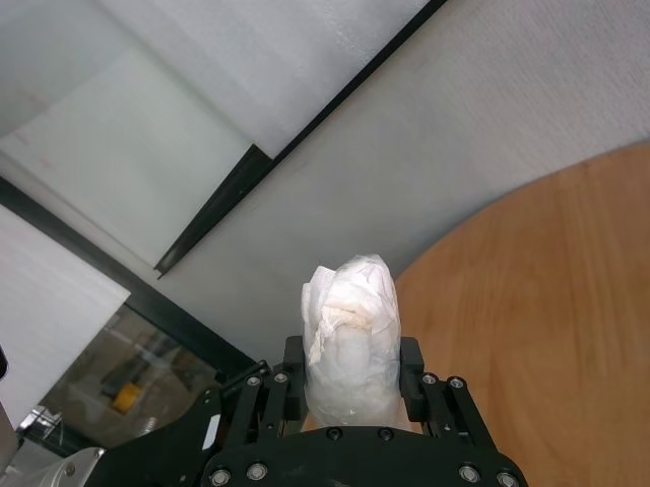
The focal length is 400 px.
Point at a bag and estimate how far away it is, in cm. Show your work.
Pixel: (350, 316)
Edge pixels: (305, 351), (399, 341)
Span in the image = sqrt((399 - 305)^2 + (351 - 341)^2) = 95 px
Actual span ≈ 3.6 cm
Depth = focal length * actual span / span in the image = 400 * 3.6 / 95 = 15.2 cm
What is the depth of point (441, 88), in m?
0.475
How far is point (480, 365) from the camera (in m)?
0.374
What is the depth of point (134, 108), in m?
0.870
